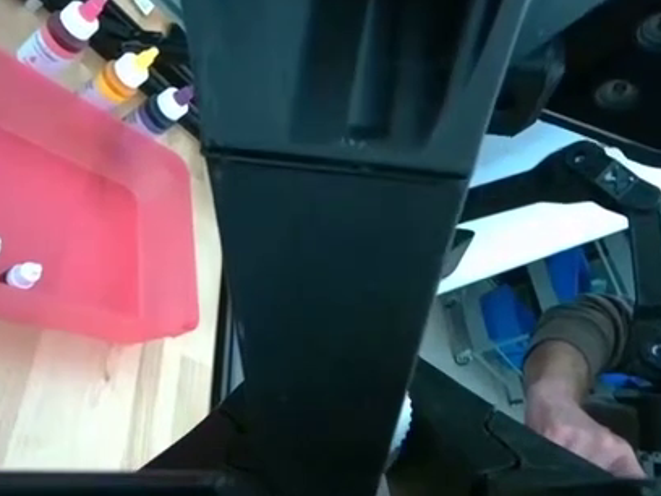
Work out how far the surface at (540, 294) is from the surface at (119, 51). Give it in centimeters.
The surface at (540, 294) and the surface at (119, 51) are 244.6 cm apart.
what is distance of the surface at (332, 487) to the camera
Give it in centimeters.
The photo places the surface at (332, 487) at a depth of 6.7 cm.
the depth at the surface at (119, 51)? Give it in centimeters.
Looking through the camera, the surface at (119, 51) is about 55.9 cm away.
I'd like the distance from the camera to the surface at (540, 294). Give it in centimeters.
The surface at (540, 294) lies at roughly 262.4 cm from the camera.
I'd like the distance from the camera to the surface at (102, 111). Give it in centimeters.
From where the picture was taken, the surface at (102, 111) is about 43.9 cm away.
